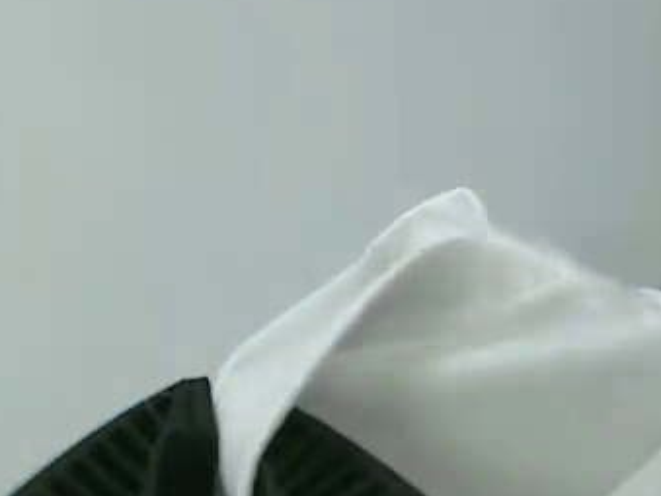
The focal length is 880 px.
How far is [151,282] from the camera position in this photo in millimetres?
571

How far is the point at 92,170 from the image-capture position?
0.543 m

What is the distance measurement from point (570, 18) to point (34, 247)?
0.376 metres

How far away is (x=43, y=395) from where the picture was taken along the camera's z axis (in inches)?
22.67

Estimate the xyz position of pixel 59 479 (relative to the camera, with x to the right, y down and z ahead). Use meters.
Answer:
(-0.032, 0.028, 0.103)

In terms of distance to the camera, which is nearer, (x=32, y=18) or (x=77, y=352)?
(x=32, y=18)

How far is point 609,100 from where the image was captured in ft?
2.000

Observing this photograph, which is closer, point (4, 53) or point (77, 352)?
point (4, 53)

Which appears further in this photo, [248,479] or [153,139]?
[153,139]

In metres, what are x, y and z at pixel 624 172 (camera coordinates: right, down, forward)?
(0.203, -0.052, 0.628)

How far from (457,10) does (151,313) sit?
278 millimetres

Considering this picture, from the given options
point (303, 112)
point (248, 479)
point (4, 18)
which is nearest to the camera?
point (248, 479)

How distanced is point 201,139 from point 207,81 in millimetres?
37

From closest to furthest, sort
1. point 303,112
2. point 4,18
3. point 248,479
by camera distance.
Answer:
point 248,479
point 4,18
point 303,112

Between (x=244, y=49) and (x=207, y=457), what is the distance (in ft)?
1.487

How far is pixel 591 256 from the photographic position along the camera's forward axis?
25.20 inches

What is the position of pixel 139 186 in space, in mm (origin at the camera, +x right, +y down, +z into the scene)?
(-122, -39, 553)

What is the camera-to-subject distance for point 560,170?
61.6cm

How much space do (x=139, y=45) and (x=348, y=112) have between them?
139 mm

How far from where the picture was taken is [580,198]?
24.60 inches

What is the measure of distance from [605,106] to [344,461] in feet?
1.786

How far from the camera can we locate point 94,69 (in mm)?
528

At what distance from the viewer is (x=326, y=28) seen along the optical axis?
1.816ft
